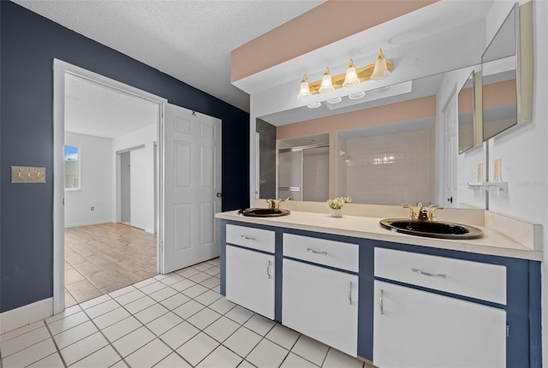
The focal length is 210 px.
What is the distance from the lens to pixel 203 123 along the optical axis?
2.96m

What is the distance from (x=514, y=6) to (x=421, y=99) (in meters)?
0.59

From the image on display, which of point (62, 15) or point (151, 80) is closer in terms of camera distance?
point (62, 15)

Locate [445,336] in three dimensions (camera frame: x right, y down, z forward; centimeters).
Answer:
(79, 70, 95)

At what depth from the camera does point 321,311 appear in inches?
51.3

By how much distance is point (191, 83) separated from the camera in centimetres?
282

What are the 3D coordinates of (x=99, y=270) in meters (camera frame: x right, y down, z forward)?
(-2.17, 1.08, 2.59)

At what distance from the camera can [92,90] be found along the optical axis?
301 cm

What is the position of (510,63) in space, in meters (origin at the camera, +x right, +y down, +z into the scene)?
(1.16, -0.59, 1.02)

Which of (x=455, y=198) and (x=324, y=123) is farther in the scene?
(x=324, y=123)

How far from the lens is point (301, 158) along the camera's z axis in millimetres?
2047

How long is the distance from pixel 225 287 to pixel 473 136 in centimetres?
214

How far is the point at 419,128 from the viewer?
4.97ft

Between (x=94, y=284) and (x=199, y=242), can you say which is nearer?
(x=94, y=284)

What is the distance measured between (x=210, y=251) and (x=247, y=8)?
9.42ft

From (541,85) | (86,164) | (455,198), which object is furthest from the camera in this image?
(86,164)

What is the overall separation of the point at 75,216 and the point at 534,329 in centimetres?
748

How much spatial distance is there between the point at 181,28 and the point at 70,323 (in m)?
2.59

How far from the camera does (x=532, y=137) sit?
881 mm

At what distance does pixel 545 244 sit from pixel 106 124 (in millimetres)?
6301

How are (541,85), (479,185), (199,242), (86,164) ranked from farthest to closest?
(86,164) → (199,242) → (479,185) → (541,85)

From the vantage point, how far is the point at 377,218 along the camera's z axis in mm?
1634

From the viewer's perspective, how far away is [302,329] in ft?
4.52
